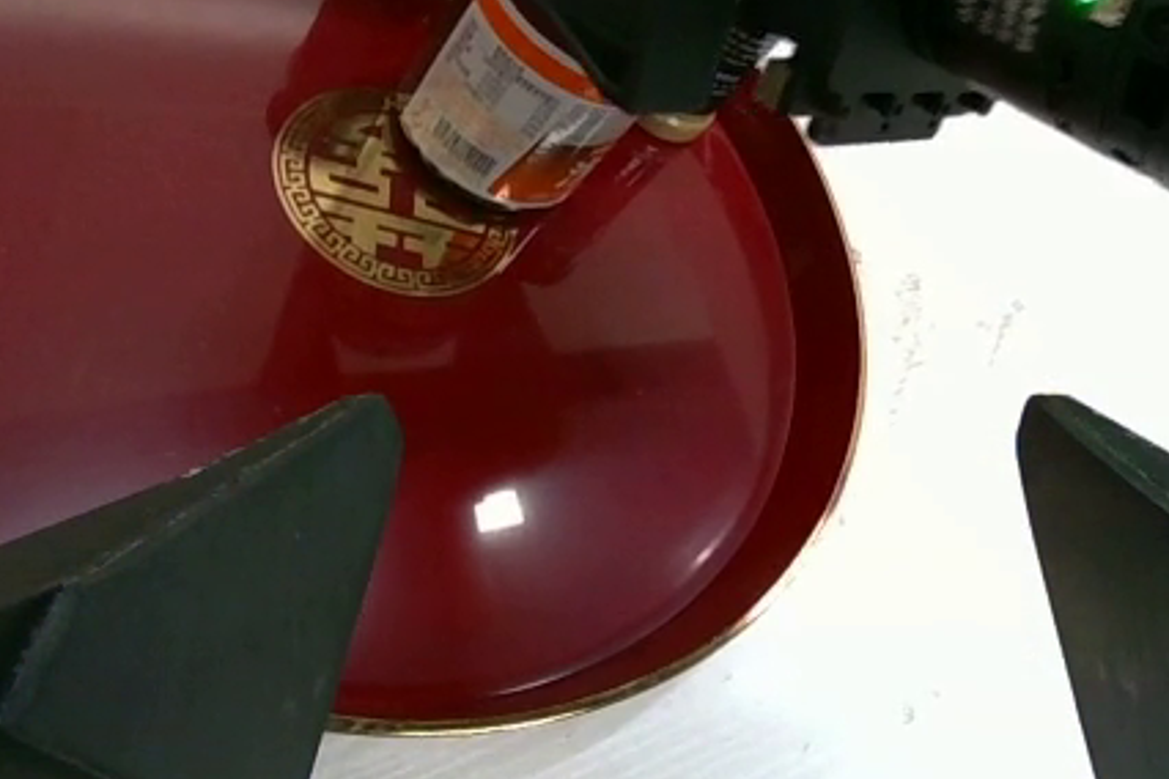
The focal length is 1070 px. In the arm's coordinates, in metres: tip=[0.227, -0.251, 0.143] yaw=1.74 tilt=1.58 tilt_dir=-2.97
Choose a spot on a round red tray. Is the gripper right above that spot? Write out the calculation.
Round red tray: pixel (163, 237)
Where the gripper would land: (370, 686)
Gap right in the image ~ -0.072 m
Gap up in the image ~ 0.090 m
Image right, in the arm's axes = (cos(yaw), sin(yaw)) = (cos(1.74), sin(1.74)) = (-0.168, 0.986)
Image up, in the arm's axes = (-sin(yaw), cos(yaw)) = (-0.986, -0.168)
Move = gap right * image right + gap up * image up = -0.072 * (-0.168, 0.986) + 0.090 * (-0.986, -0.168) = (-0.077, -0.086) m
New position = tip + move = (0.227, -0.251) + (-0.077, -0.086) = (0.150, -0.337) m
Length of the move = sqrt((-0.077)**2 + (-0.086)**2) = 0.115 m
Lined up (within 0.02 m)? 0.115 >= 0.02, so no
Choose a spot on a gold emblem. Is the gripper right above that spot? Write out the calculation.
Gold emblem: pixel (377, 215)
Where the gripper would land: (370, 686)
Gap right in the image ~ -0.027 m
Gap up in the image ~ 0.121 m
Image right, in the arm's axes = (cos(yaw), sin(yaw)) = (cos(1.74), sin(1.74)) = (-0.168, 0.986)
Image up, in the arm's axes = (-sin(yaw), cos(yaw)) = (-0.986, -0.168)
Move = gap right * image right + gap up * image up = -0.027 * (-0.168, 0.986) + 0.121 * (-0.986, -0.168) = (-0.115, -0.047) m
New position = tip + move = (0.227, -0.251) + (-0.115, -0.047) = (0.112, -0.298) m
Length of the move = sqrt((-0.115)**2 + (-0.047)**2) = 0.124 m
Lined up (within 0.02 m)? 0.124 >= 0.02, so no
